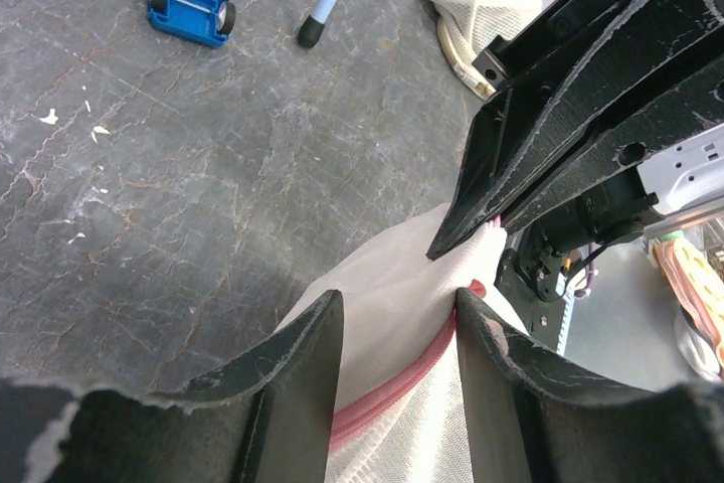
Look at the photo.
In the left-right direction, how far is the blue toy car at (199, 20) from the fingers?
153 millimeters to the left
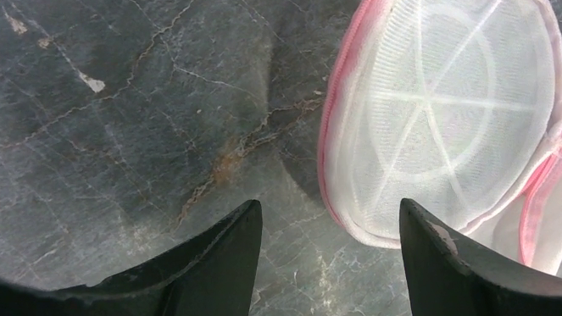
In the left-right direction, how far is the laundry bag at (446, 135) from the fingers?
66 millimeters to the right
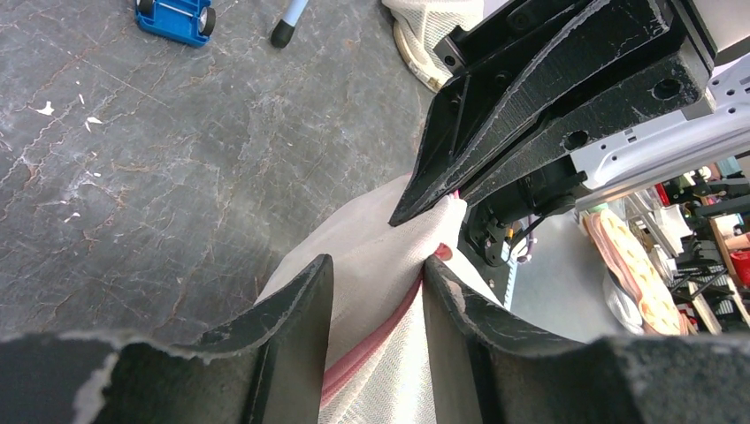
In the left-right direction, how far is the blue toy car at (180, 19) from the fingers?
169 millimeters to the left
